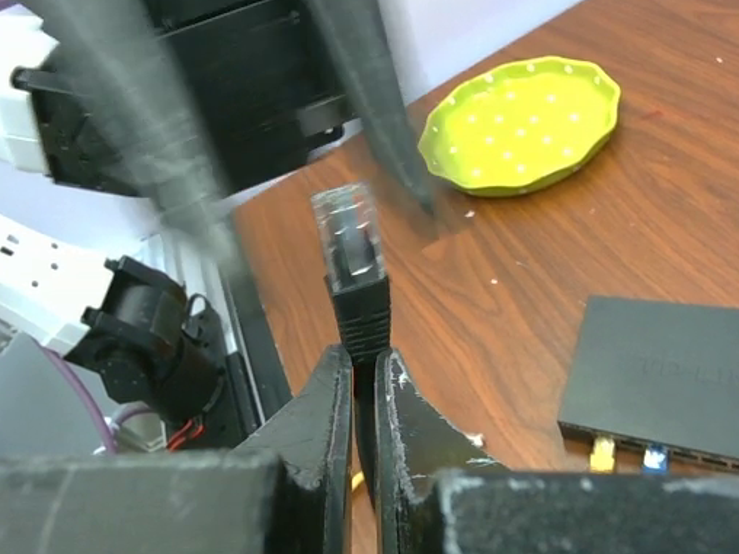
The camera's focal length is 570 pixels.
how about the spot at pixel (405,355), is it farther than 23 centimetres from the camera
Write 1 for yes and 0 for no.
1

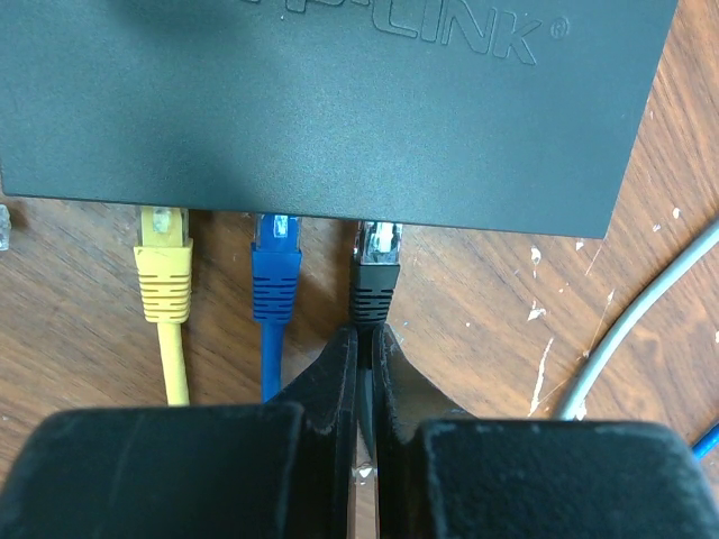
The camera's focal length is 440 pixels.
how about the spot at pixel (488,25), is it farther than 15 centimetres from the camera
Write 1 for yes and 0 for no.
0

